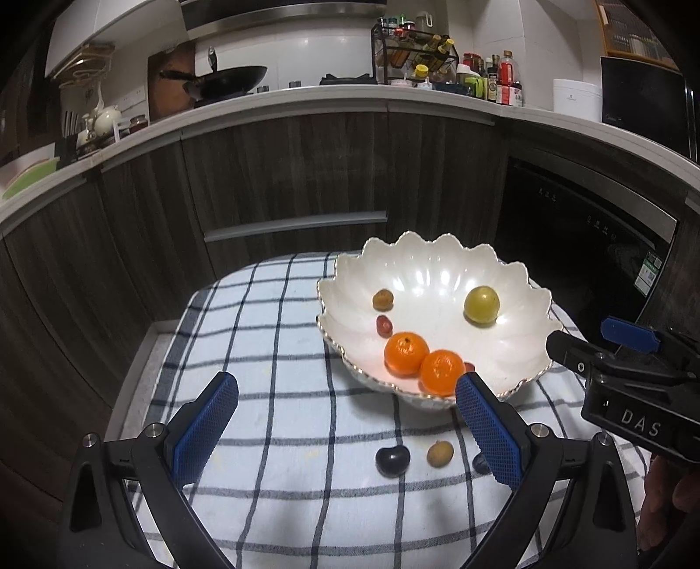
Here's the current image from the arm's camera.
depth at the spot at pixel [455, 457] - 0.20 metres
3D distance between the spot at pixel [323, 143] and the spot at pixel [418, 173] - 0.30 metres
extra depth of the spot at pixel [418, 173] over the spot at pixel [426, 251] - 0.34 metres
